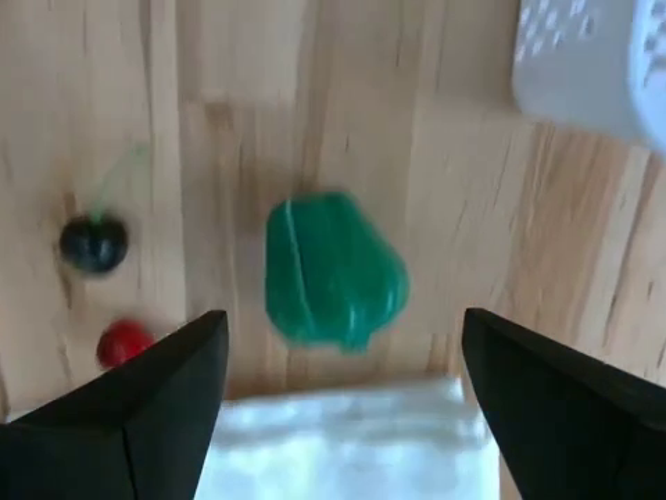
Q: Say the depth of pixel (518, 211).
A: 17.8 cm
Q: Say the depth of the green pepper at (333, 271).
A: 14.8 cm
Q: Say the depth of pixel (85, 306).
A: 19.0 cm
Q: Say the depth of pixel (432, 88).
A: 16.5 cm
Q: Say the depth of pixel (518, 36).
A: 15.4 cm
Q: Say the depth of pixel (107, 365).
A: 17.8 cm
